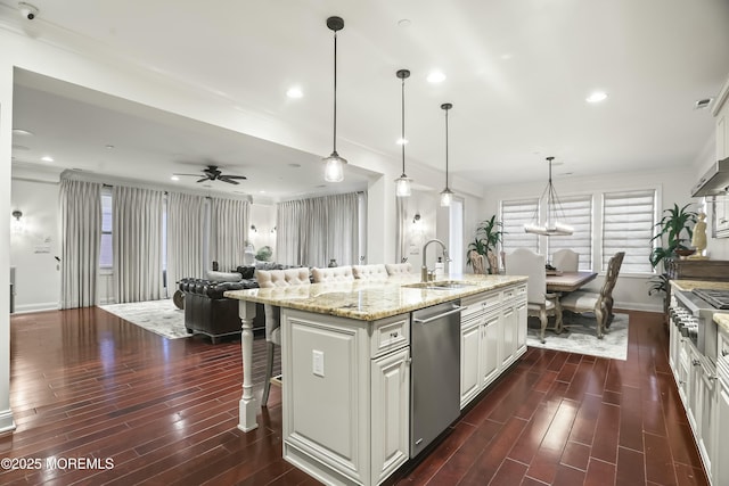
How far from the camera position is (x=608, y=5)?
2070 mm

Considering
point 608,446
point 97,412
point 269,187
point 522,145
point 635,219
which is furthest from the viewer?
point 269,187

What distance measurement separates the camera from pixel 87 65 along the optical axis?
2535 mm

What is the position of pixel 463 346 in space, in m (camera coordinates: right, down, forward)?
(0.68, 0.71, 2.42)

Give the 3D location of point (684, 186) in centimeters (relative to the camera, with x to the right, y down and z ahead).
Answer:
(573, -102, 632)

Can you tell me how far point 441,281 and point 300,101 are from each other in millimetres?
2261

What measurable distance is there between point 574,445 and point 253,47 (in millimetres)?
3400

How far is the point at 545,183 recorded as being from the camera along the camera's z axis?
766 cm

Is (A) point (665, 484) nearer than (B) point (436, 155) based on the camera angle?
Yes

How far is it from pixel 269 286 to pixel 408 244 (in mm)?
3093

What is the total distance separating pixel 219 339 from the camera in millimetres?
4504

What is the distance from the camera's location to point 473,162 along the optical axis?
238 inches

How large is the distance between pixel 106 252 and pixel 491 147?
304 inches

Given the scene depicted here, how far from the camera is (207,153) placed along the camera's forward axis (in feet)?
18.0

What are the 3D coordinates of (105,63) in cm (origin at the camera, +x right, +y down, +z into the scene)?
(-192, -134, 262)

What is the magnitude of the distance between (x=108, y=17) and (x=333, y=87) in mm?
1654

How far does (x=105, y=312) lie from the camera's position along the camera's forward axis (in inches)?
247

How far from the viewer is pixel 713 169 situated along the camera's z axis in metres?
2.26

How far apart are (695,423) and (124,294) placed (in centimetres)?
870

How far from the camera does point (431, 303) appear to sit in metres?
2.00

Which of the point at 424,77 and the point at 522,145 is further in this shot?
the point at 522,145

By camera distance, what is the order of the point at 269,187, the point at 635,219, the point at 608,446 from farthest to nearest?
the point at 269,187
the point at 635,219
the point at 608,446

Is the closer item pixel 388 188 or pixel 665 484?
pixel 665 484
